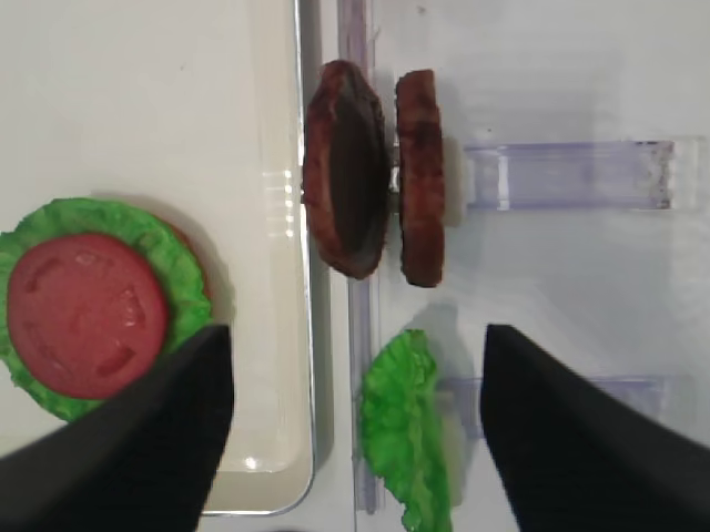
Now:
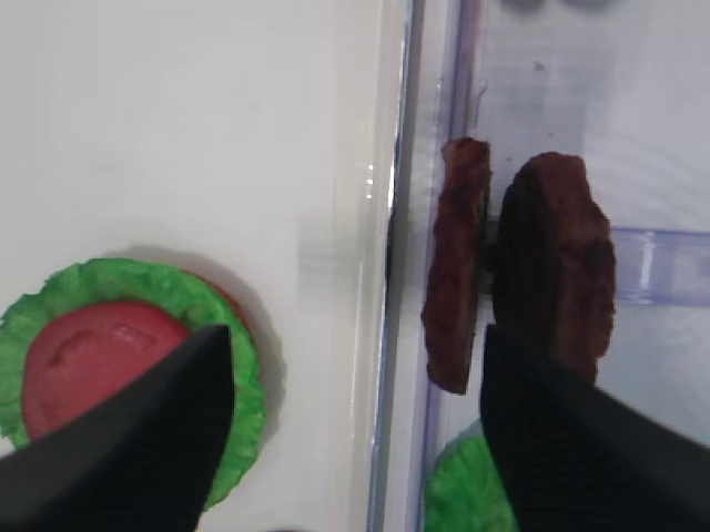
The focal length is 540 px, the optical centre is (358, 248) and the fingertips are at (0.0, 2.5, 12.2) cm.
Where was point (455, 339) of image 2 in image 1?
[322, 212]
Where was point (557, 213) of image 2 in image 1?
[400, 108]
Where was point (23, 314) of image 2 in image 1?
[3, 250]
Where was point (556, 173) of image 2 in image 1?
[408, 82]
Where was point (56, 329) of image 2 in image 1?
[29, 259]
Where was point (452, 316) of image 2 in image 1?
[316, 192]
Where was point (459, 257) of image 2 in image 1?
[319, 144]
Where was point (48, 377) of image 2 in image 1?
[27, 300]
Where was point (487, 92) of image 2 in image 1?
[380, 36]
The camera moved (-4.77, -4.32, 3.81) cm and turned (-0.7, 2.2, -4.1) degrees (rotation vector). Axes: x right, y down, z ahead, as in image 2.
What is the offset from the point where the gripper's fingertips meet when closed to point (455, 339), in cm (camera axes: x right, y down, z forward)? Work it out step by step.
Same point in image 1: (322, 212)
Lens distortion: small
With the camera's turn undone = (322, 212) rotated by (0.7, -2.2, 4.1) degrees = (304, 202)
Disparity in x = 304 - 455 = -151 px
Pixels from centre = 304 - 358 = -54 px
Depth = (focal length * move right - pixels from centre * move ahead) / disparity = (540 * (-4.77) - (-54) * 3.81) / (-151) = (-2575.8 - (-205.74)) / (-151) = -2370.06 / (-151) = 15.7 cm
Right of the camera = (x - centre x) * depth / focal length = (455 - 358) * 15.7 / 540 = 2.8 cm
Down from the camera = (y - centre y) * depth / focal length = (339 - 248) * 15.7 / 540 = 2.6 cm
From the fingertips = (right, down, depth) - fingertips = (2.8, 2.6, 15.7) - (0.0, 2.5, 12.2) = (2.8, 0.1, 3.5) cm
Is that point where the fingertips would close? no
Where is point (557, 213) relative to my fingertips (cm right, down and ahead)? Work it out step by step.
Same point in image 1: (400, 108)
Lens distortion: small
With the camera's turn undone = (400, 108) rotated by (0.7, -2.2, 4.1) degrees = (389, 104)
Disparity in x = 389 - 557 = -168 px
Pixels from centre = 389 - 358 = 31 px
Depth = (focal length * move right - pixels from centre * move ahead) / disparity = (540 * (-4.77) - 31 * 3.81) / (-168) = (-2575.8 - 118.11) / (-168) = -2693.91 / (-168) = 16.0 cm
Right of the camera = (x - centre x) * depth / focal length = (557 - 358) * 16.0 / 540 = 5.9 cm
Down from the camera = (y - centre y) * depth / focal length = (213 - 248) * 16.0 / 540 = -1.0 cm
From the fingertips = (right, down, depth) - fingertips = (5.9, -1.0, 16.0) - (0.0, 2.5, 12.2) = (5.9, -3.5, 3.8) cm
Is that point where the fingertips would close? no
